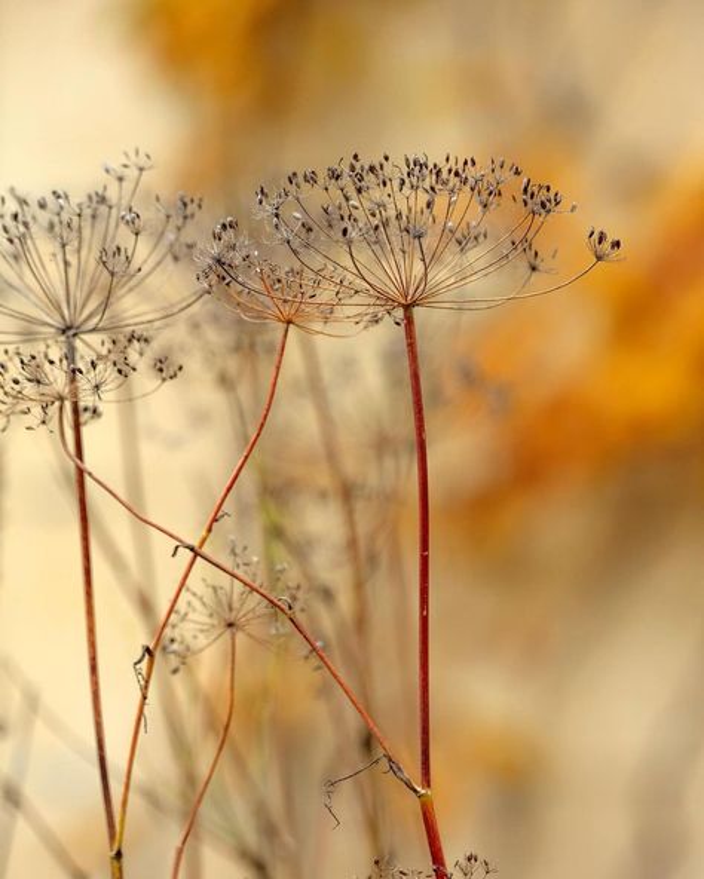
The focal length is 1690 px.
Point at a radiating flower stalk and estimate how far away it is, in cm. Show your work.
Position in the image: (406, 273)
Endpoints: (418, 161), (435, 873)
Size in pixels = √((435 − 418)² + (873 − 161)²) = 712 px
Actual size ≈ 26.0 cm
Depth = focal length × actual size / size in pixels = 1690 × 26.0 / 712 = 61.7 cm
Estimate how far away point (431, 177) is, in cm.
59.4
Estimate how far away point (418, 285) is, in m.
0.598
